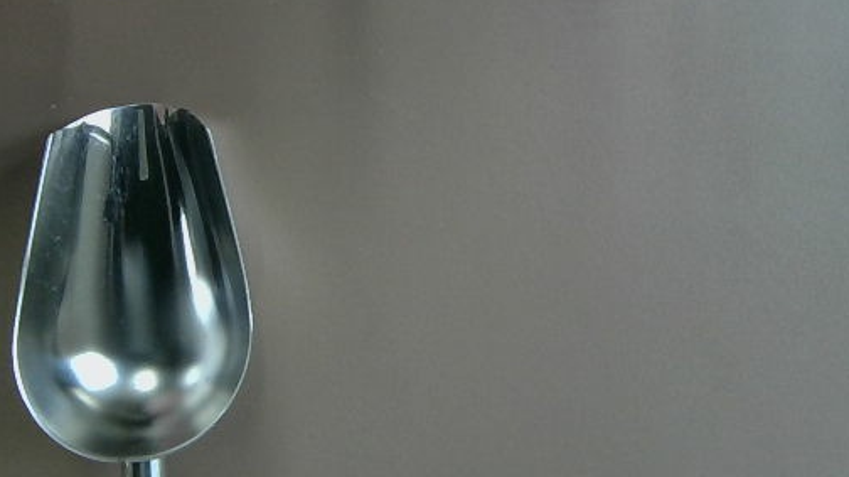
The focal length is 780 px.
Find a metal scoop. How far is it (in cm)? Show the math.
Pixel: (135, 321)
Edges: (113, 460), (167, 108)
Apparent size = √((167 − 113)² + (460 − 108)²) = 356 px
True size ≈ 15.2 cm
Depth = focal length × true size ÷ apparent size = 780 × 15.2 ÷ 356 = 33.3 cm
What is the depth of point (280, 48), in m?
0.367
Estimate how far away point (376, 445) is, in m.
0.375
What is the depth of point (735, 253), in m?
0.382
